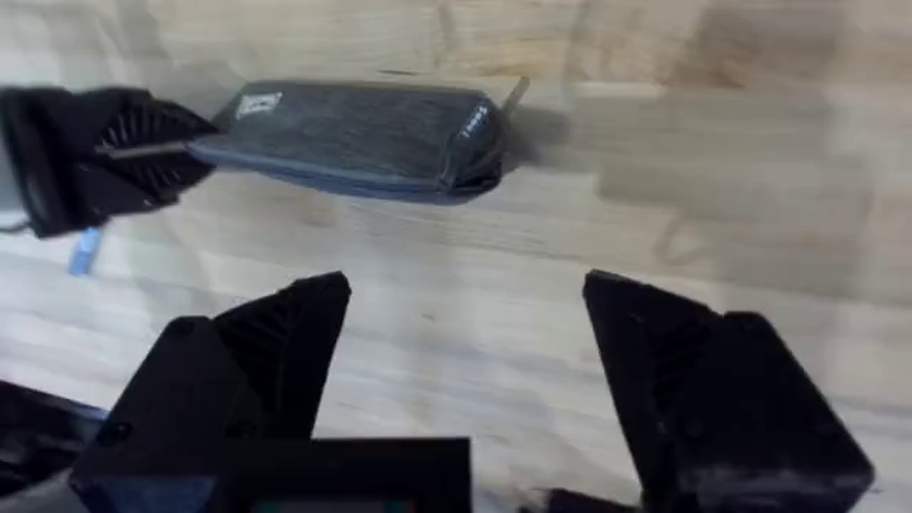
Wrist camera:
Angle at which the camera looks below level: 59°
